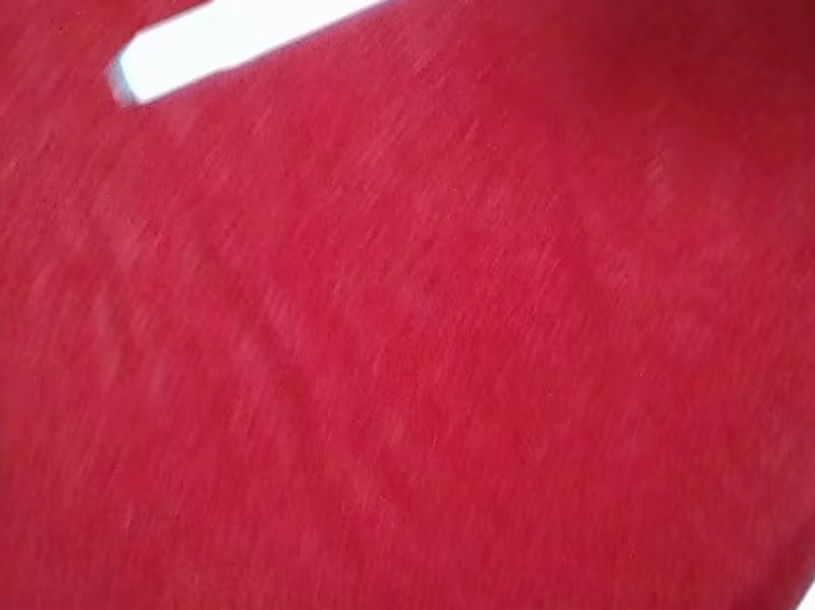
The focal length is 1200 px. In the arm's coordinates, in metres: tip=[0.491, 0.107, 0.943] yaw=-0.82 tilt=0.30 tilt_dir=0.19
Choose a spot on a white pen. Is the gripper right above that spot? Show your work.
White pen: pixel (281, 6)
Spot straight below the gripper: (306, 216)
Error right in the image ≈ -0.005 m
Error up in the image ≈ 0.056 m
Image right, in the arm's axes = (cos(yaw), sin(yaw)) = (cos(-0.82), sin(-0.82)) = (0.682, -0.731)
Image up, in the arm's axes = (-sin(yaw), cos(yaw)) = (0.731, 0.682)
Move = error right × image right + error up × image up = -0.005 × (0.682, -0.731) + 0.056 × (0.731, 0.682) = (0.038, 0.042) m
Target = tip + move = (0.491, 0.107) + (0.038, 0.042) = (0.529, 0.149) m
Length of the move = √(0.038² + 0.042²) = 0.057 m
Lined up (within 0.02 m)? 0.057 ≥ 0.02, so no
